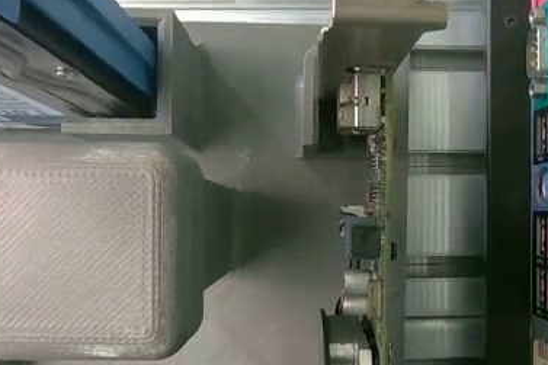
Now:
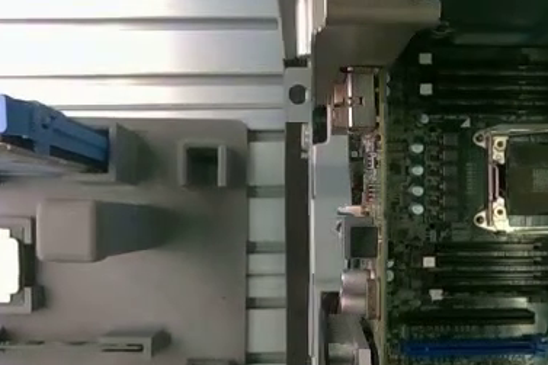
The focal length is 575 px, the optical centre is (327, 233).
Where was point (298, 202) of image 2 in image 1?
[515, 183]
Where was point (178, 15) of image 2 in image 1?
out of view
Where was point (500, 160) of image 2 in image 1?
out of view
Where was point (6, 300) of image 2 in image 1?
out of view
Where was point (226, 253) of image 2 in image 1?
hidden
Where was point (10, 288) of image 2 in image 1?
out of view
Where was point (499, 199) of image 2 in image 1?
out of view
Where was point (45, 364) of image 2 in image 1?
out of view
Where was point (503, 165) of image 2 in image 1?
out of view
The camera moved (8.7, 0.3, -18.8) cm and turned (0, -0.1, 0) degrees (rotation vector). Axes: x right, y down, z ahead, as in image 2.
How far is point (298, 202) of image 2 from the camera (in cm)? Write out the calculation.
In image 1: (515, 183)
Lens distortion: small
With the camera's turn undone = (515, 183) rotated by (0, 0.1, 0) degrees = (516, 183)
Disparity in x = 516 - 298 = 218 px
Pixels from centre = 516 - 327 = 189 px
Depth = (focal length · move right - pixels from centre · move ahead) / disparity = (575 · 8.7 - 189 · (-18.8)) / 218 = (5002.5 - (-3553.2)) / 218 = 8555.7 / 218 = 39.2 cm
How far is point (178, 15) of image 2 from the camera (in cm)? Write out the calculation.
In image 1: out of view, so can't triangulate
Depth ≈ 40.3 cm
